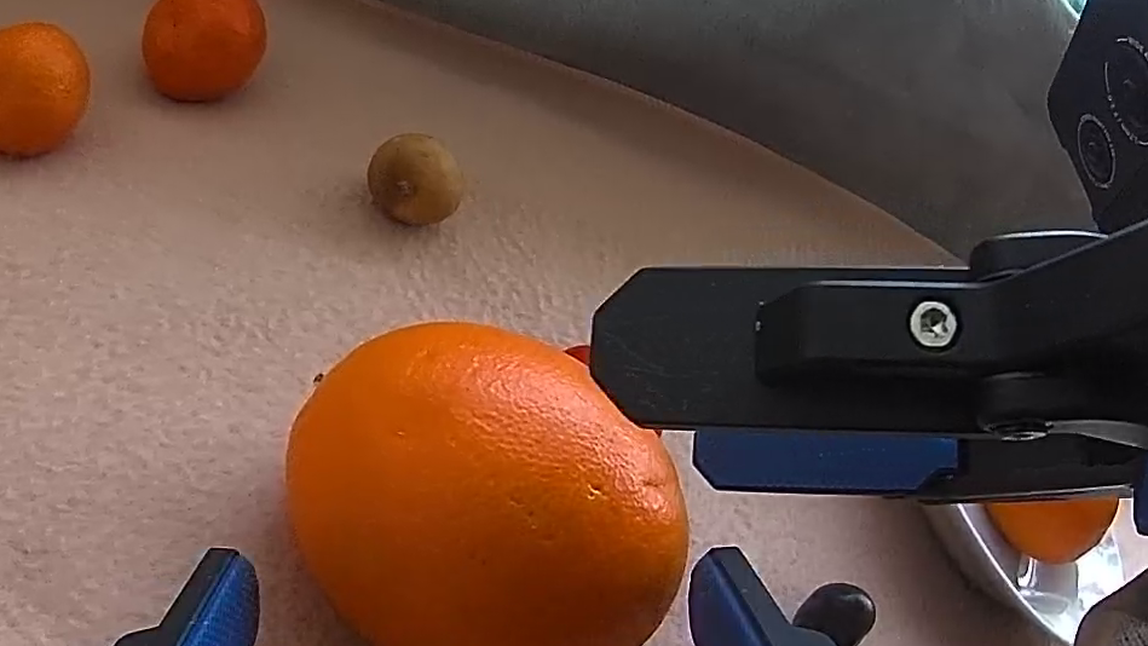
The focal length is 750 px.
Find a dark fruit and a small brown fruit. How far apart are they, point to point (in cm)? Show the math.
Dark fruit: pixel (841, 607), depth ≈ 17.0 cm
Small brown fruit: pixel (414, 178), depth ≈ 20.4 cm
Gap across the image ≈ 16.1 cm
Depth gap = 20.4 - 17.0 = 3.4 cm
Straight-line distance = √(gap across the image² + depth gap²) = √(16.1² + 3.4²) = 16.5 cm
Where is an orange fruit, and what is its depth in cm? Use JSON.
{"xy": [1053, 529], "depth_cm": 22.3}
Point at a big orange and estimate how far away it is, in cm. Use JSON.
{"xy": [478, 505], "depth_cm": 10.8}
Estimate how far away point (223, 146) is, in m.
0.208
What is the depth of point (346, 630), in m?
0.135
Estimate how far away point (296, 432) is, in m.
0.127
